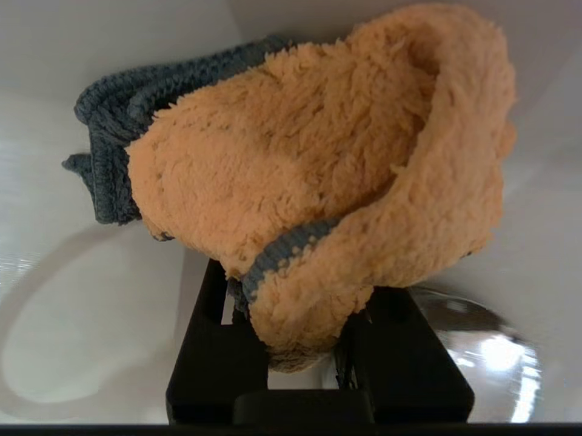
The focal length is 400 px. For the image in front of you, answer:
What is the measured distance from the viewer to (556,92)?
12.5 cm

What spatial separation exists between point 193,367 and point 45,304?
0.255ft

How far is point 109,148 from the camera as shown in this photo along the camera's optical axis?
105 millimetres

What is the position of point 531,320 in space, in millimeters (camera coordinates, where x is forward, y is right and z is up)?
(133, 77, -33)

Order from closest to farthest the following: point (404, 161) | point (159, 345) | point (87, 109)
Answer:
1. point (404, 161)
2. point (87, 109)
3. point (159, 345)

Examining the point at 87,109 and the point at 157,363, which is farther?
the point at 157,363

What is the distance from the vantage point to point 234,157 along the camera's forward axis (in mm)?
81

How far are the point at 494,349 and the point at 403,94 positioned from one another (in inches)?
3.82

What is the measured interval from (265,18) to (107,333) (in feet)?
0.36

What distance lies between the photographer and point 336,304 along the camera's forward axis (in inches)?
3.25

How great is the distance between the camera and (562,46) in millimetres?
116

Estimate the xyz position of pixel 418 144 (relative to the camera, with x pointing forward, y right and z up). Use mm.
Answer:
(73, 23, 13)

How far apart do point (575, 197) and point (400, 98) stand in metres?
0.09

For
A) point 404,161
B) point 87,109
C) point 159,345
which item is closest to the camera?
point 404,161

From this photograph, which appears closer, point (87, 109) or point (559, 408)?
point (87, 109)

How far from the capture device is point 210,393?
0.223 ft

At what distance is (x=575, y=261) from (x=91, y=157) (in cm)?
15.1

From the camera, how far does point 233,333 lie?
80 mm

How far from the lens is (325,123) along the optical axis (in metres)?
0.08

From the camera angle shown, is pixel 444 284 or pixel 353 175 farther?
pixel 444 284

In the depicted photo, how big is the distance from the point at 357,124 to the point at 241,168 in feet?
0.08

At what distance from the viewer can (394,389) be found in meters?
0.07

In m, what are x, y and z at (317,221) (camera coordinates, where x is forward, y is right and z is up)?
(0.076, 0.005, -0.001)
